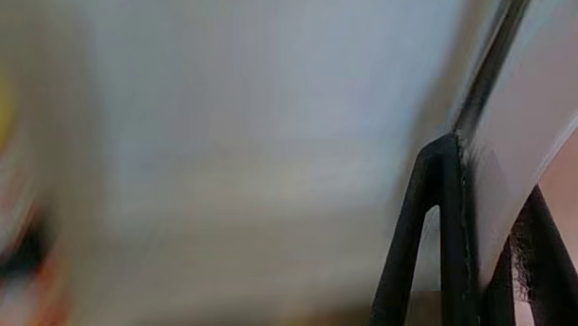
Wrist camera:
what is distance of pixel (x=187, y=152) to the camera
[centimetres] roughly 51.1 cm
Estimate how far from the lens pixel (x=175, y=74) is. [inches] roughly 18.4 in
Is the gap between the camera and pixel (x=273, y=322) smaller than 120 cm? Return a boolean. true
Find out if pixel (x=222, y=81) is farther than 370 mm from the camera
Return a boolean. true
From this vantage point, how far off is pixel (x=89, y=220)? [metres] roughly 0.507 m
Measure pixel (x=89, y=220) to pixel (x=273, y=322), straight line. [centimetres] roughly 16.2 cm
